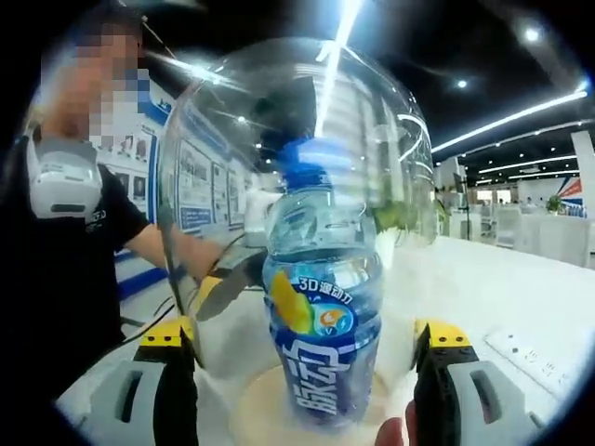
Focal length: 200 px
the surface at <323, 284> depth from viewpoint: 7.8cm
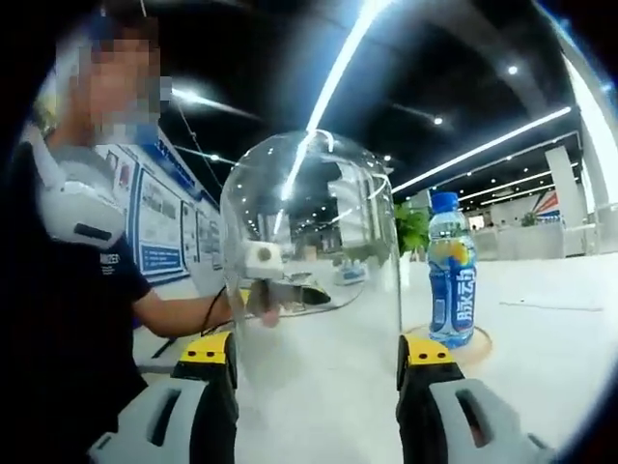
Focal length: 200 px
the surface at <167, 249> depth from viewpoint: 211.2cm
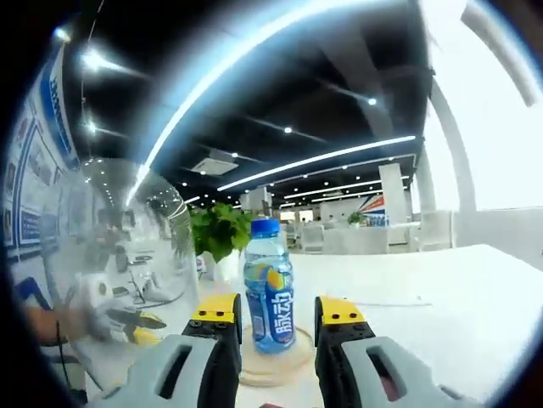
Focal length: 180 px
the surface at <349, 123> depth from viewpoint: 291.8cm
